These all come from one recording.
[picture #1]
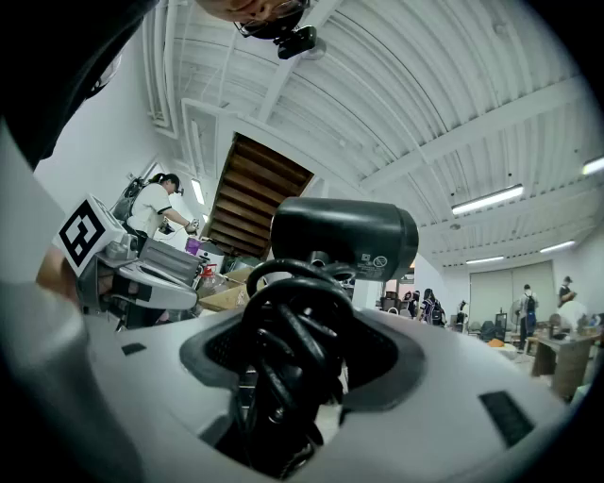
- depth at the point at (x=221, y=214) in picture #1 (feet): 8.0
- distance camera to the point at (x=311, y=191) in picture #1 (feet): 7.4
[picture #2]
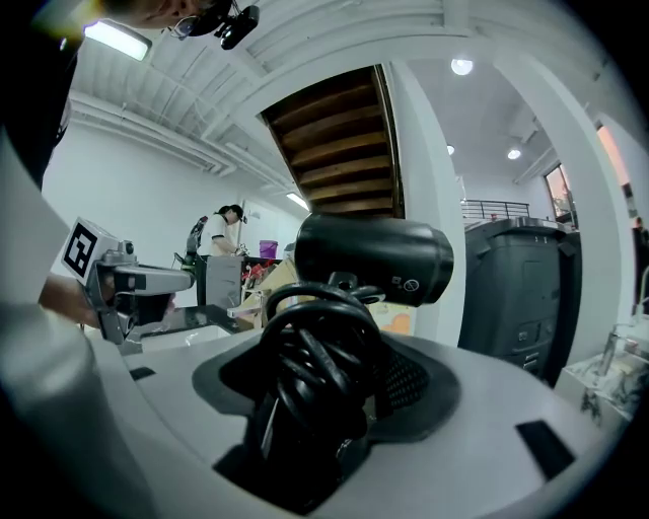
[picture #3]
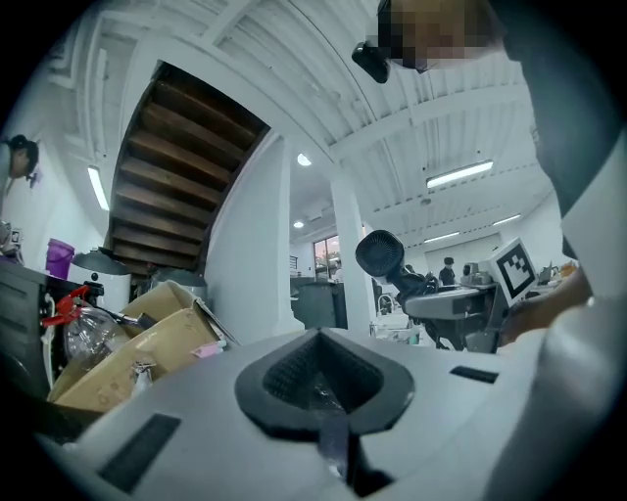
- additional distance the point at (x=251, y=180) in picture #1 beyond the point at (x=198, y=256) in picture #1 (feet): 1.7
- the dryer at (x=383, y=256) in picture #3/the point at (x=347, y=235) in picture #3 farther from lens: point at (x=347, y=235) in picture #3
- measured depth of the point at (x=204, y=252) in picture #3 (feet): 6.2
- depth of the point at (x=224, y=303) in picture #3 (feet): 4.0
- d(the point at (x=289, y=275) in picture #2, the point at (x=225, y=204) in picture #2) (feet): 8.5
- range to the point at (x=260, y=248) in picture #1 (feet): 10.3
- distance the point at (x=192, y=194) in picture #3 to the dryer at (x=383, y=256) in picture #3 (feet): 6.1
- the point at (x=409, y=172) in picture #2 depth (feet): 3.9
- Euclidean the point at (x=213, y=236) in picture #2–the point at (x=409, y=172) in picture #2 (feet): 6.4
